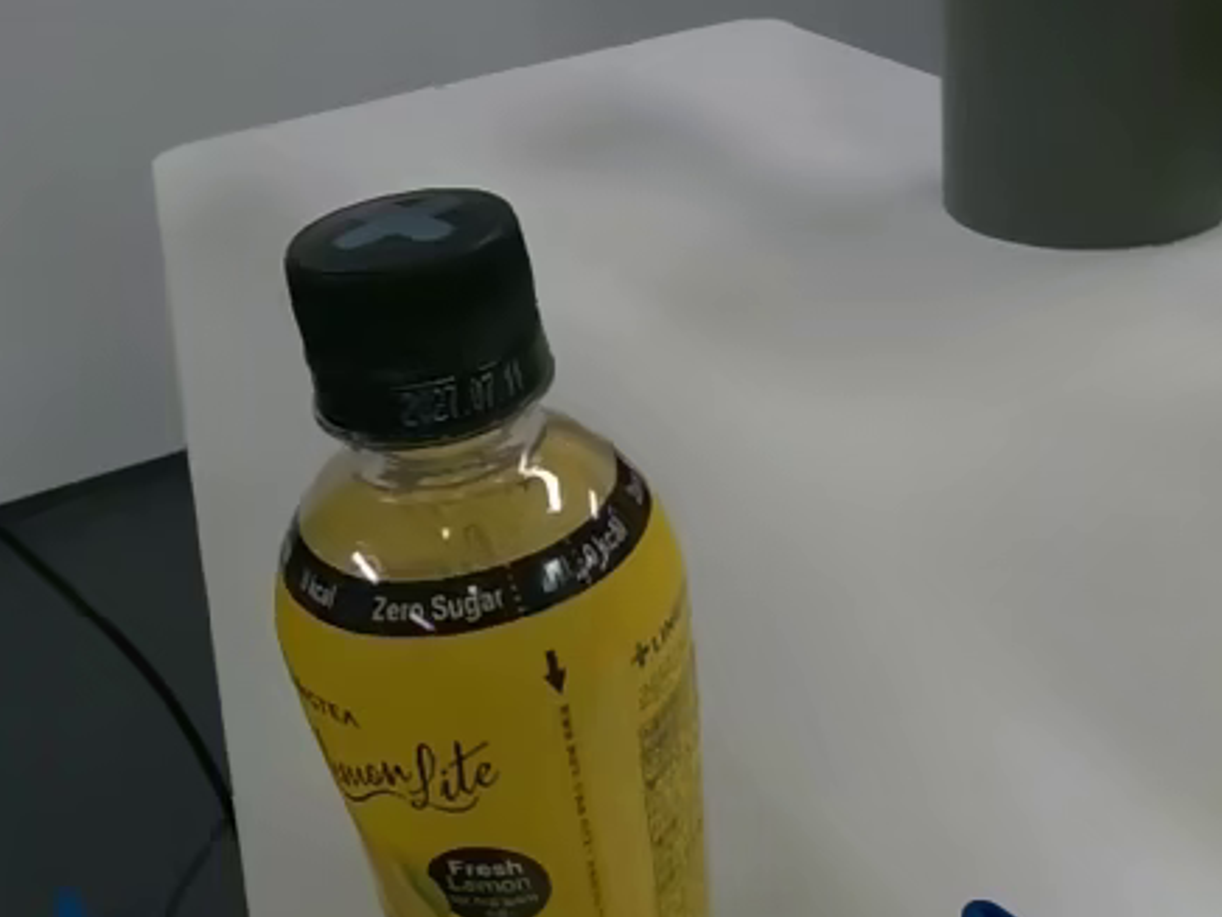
<question>To grasp the black cap, what opening width is needed? (Unit: centimetres)</question>
<answer>2.9 cm</answer>
<question>In this picture, how far from the camera is the bottle near (491, 646)? (Unit: centimetres)</question>
<answer>14.4 cm</answer>
<question>The black cap near (435, 315) and the bottle near (491, 646): distance? (Unit: centimetres)</question>
<answer>4.2 cm</answer>
